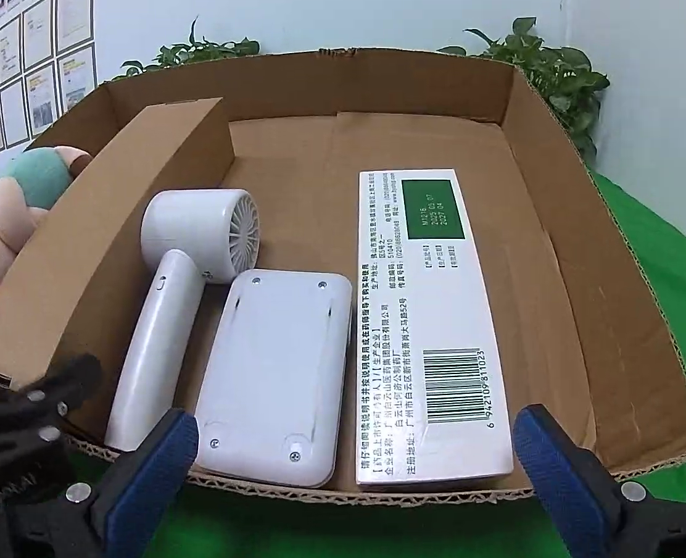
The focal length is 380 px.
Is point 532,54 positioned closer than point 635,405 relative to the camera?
No

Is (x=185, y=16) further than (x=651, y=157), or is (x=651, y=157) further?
(x=185, y=16)

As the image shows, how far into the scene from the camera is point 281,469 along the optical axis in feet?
0.401

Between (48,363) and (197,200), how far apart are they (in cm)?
11.3

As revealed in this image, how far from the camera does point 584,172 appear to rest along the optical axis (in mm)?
179

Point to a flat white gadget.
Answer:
(274,378)

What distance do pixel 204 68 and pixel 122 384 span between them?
0.997ft

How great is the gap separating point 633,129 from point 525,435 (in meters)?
0.936

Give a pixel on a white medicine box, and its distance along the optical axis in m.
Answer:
(428, 328), 0.136 m

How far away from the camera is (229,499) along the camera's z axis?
0.449ft

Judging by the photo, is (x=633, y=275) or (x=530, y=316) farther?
(x=530, y=316)

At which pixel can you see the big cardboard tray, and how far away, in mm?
[625,266], 140 mm

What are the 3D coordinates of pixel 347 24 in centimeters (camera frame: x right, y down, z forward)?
(0.8, -80.2, 100.0)

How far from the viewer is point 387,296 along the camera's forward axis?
0.479 feet

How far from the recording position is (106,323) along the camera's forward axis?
6.46 inches

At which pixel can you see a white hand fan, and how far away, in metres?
(181,297), 0.178 metres

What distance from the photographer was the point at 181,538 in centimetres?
12.0

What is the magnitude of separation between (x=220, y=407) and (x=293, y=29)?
124.3 cm

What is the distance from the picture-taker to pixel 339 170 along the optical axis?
0.279 m

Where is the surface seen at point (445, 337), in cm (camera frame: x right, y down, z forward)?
(3.7, 2.1, 13.3)

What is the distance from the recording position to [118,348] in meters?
0.171
